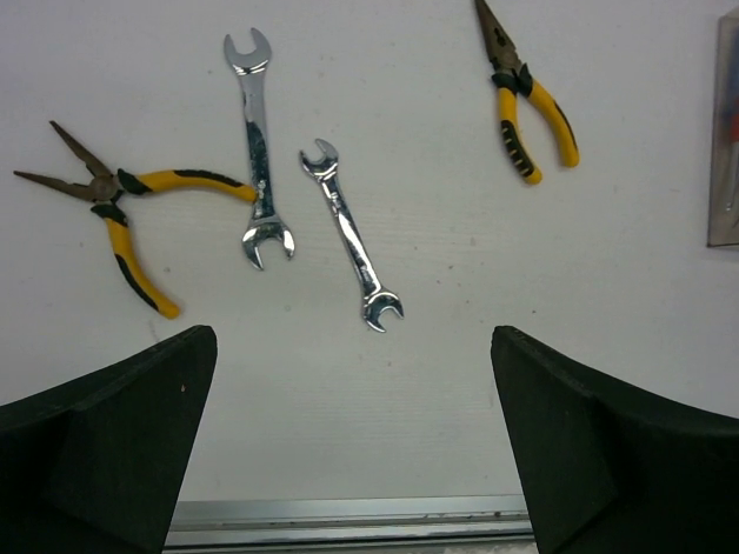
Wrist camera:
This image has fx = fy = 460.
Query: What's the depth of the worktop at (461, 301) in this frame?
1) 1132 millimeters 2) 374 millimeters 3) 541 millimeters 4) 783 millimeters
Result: 2) 374 millimeters
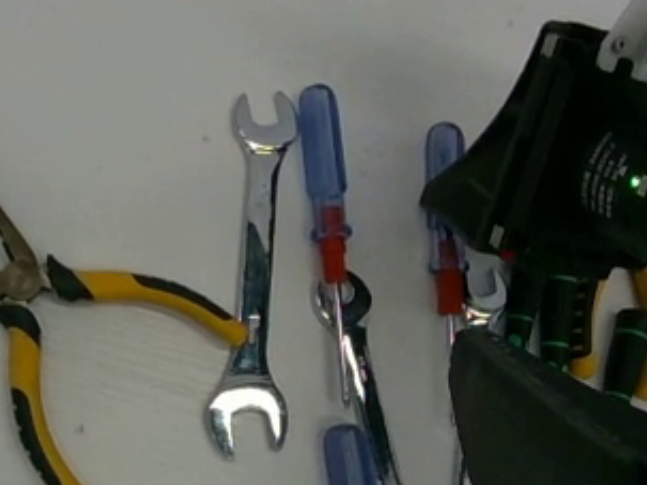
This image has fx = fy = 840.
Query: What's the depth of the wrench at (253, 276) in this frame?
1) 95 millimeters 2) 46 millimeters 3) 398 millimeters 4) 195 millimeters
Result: 3) 398 millimeters
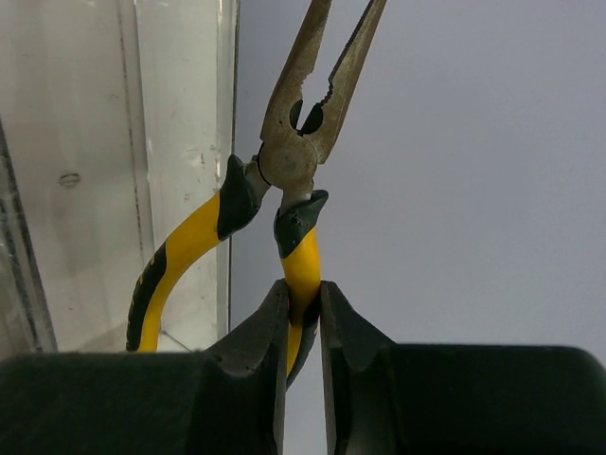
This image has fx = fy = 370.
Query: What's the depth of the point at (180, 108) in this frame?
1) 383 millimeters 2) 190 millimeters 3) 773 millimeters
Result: 2) 190 millimeters
